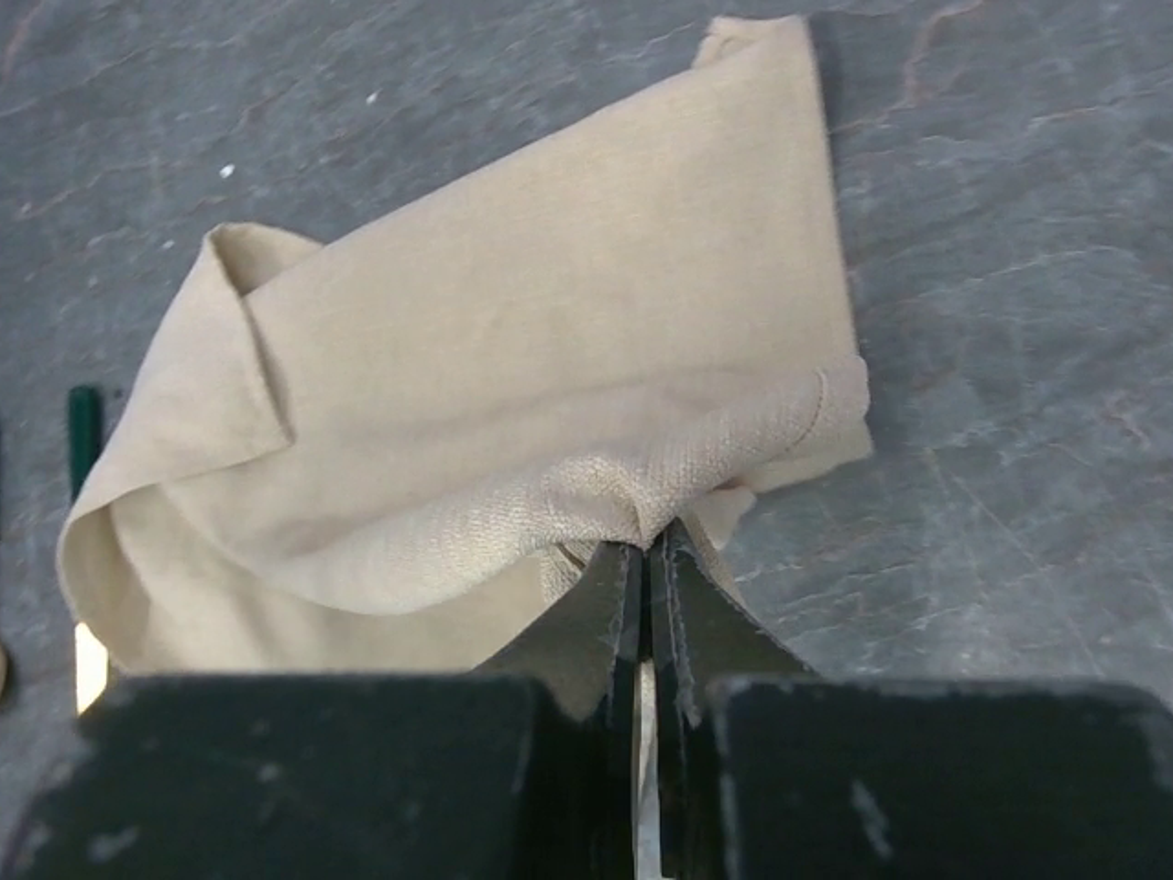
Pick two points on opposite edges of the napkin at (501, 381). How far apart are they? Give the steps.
Physical span ≈ 40.8 cm
Edges: (56, 567), (838, 241)
Span in pixels = sqrt((838 - 56)^2 + (567 - 241)^2) = 847 px
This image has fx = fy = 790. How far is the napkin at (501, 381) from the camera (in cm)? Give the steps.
Distance from the camera = focal length * physical span / span in pixels = 790 * 40.8 / 847 = 38.1 cm
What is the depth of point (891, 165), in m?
0.33
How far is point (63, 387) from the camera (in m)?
0.46
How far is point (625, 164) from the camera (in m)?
0.35
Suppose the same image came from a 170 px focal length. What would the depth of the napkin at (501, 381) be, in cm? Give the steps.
Distance from the camera = focal length * physical span / span in pixels = 170 * 40.8 / 847 = 8.2 cm
